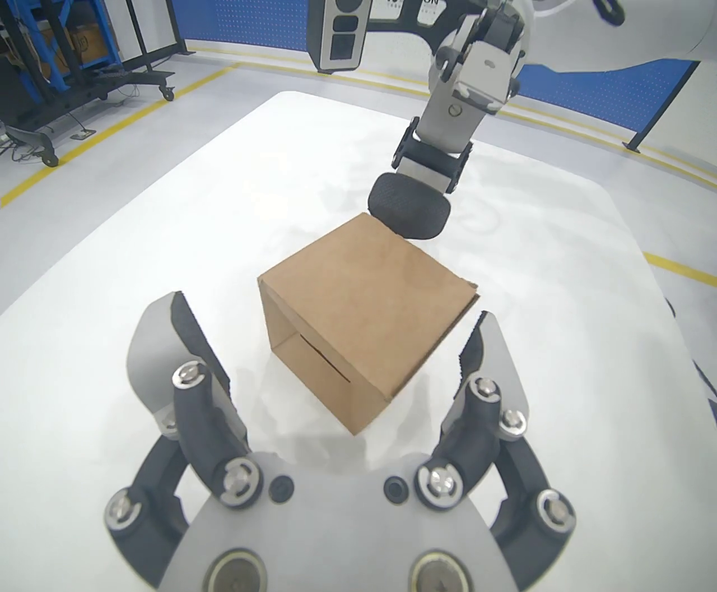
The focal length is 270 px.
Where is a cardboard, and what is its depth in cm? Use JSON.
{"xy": [357, 309], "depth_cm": 12.1}
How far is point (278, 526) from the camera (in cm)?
5.2
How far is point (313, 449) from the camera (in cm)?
15.6
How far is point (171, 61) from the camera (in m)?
2.462
